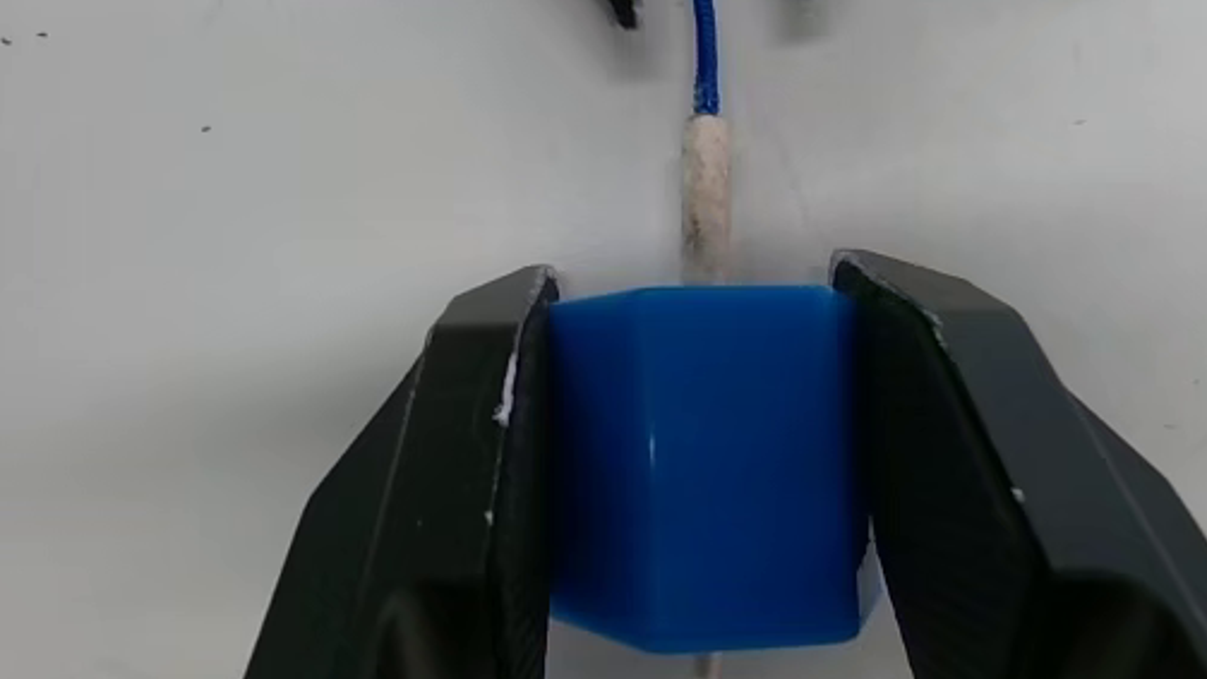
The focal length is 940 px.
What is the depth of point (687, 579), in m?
0.074
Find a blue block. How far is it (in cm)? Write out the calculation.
Location: (697, 457)
Opposite edges: (707, 286), (710, 651)
Size in the image = sqrt((710 - 707)**2 + (651 - 286)**2) = 365 px
Actual size ~ 2.9 cm
Distance = focal length * actual size / size in the image = 940 * 2.9 / 365 = 7.5 cm
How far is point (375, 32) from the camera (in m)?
0.111
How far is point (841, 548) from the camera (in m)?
0.077
